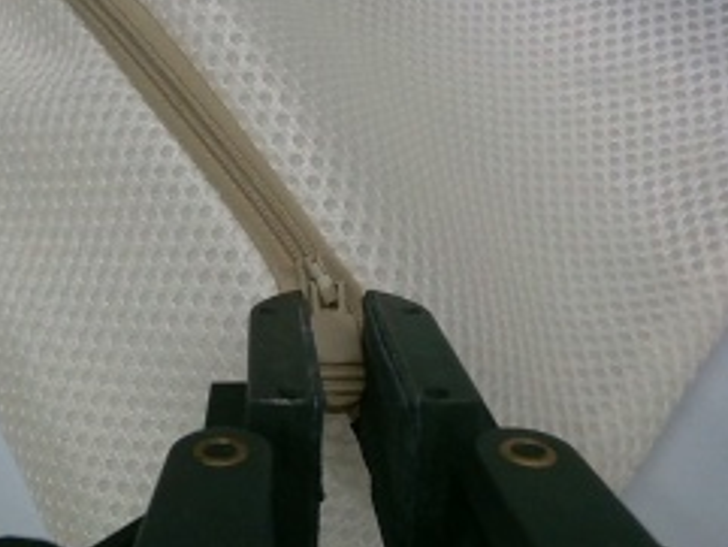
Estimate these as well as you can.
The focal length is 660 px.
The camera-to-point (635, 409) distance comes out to 13.8 cm.
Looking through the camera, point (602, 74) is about 18.6 cm away.
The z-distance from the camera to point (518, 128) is 17.9 cm.
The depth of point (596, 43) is 19.0 cm.
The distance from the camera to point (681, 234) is 16.6 cm.
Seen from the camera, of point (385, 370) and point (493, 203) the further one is point (493, 203).
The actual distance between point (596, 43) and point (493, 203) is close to 6.1 cm.
